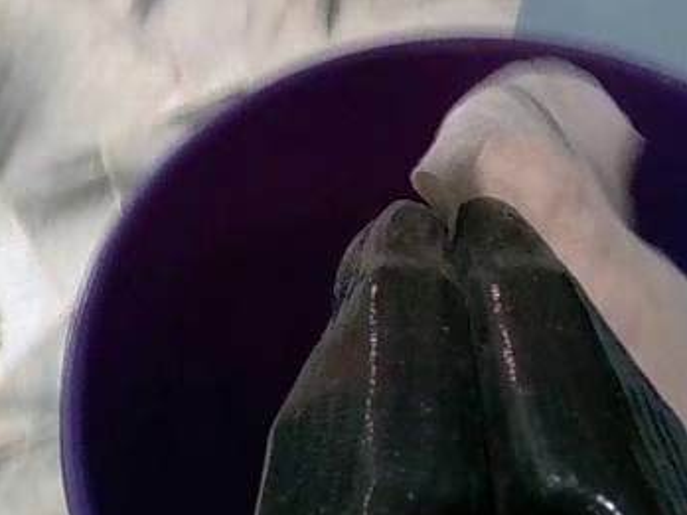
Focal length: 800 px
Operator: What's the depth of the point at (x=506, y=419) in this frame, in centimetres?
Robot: About 6.2 centimetres
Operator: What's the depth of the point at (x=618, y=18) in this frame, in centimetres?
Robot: About 42.8 centimetres
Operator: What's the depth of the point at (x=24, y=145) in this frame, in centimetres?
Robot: About 107.0 centimetres
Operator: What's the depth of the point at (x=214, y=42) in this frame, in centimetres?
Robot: About 117.3 centimetres
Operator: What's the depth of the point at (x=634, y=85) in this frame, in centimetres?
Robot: About 30.6 centimetres
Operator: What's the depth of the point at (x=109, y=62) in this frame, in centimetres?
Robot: About 115.2 centimetres
